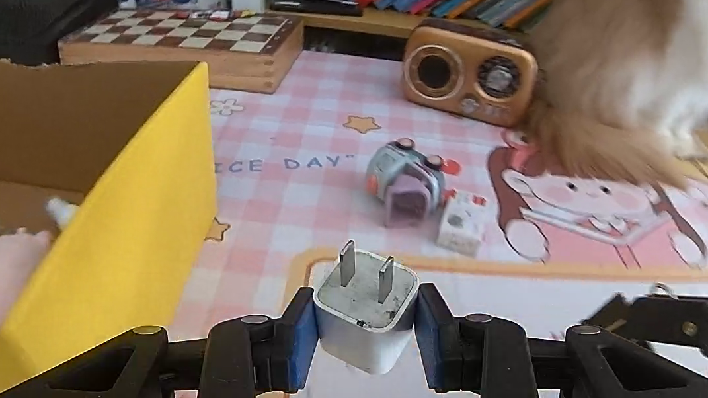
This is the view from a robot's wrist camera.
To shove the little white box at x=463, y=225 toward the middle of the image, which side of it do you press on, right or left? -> Right.
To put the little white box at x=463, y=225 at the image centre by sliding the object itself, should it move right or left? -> Left.
